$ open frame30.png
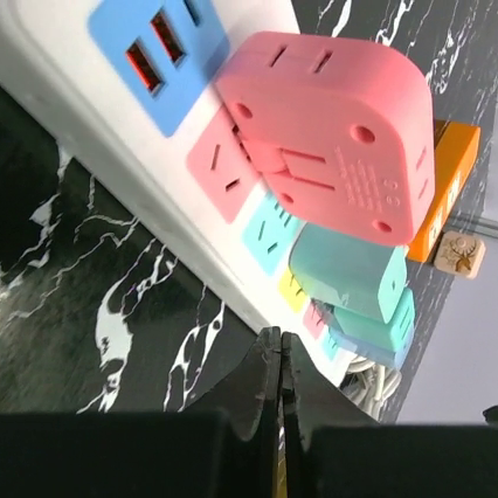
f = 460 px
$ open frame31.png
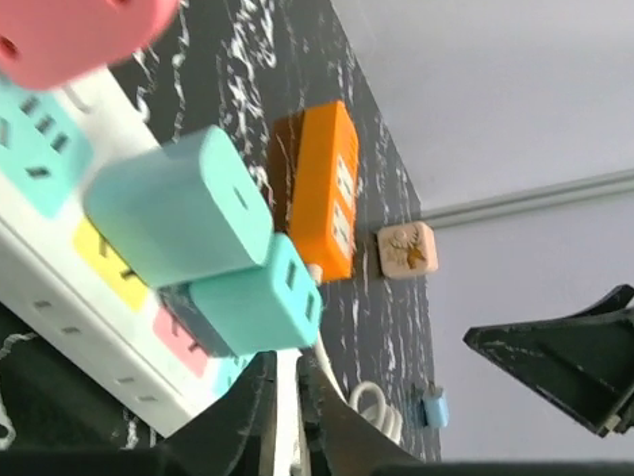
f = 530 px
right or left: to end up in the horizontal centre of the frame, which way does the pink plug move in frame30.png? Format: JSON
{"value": "left"}
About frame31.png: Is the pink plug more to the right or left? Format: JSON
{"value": "left"}
